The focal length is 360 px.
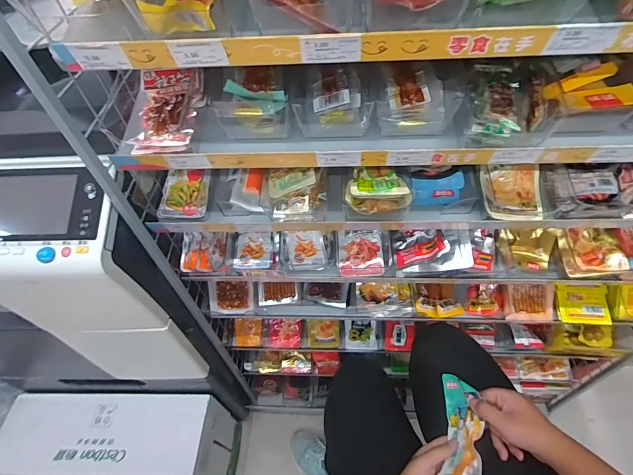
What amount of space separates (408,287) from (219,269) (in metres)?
0.390

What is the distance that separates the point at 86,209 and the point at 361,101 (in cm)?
38.7

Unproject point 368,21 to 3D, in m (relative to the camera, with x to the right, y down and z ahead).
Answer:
(0.045, -0.187, 0.313)

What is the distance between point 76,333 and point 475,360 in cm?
81.1

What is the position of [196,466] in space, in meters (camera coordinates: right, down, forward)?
(-0.285, 0.546, 0.860)

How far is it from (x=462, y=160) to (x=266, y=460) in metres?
1.182

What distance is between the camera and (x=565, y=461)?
19.72 inches

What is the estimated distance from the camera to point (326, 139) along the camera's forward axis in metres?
0.448

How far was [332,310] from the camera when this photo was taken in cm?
75.8

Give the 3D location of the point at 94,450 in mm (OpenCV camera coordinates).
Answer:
(-538, 516, 874)

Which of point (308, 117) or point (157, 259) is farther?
point (157, 259)

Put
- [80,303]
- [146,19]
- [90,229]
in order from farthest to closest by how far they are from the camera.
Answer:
[80,303], [90,229], [146,19]

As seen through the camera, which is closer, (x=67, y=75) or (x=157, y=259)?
(x=67, y=75)

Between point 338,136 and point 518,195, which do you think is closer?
point 338,136

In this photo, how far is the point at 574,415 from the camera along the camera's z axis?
48.24 inches

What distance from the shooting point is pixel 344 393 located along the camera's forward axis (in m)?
0.833

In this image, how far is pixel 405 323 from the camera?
875mm

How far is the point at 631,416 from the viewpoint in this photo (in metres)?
1.220

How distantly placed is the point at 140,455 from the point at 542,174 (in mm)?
1043

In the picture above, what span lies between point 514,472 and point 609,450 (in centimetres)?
87.6

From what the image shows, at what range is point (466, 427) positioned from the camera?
1.907 feet

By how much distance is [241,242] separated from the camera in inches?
25.71

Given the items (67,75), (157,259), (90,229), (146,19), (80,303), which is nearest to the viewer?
(146,19)
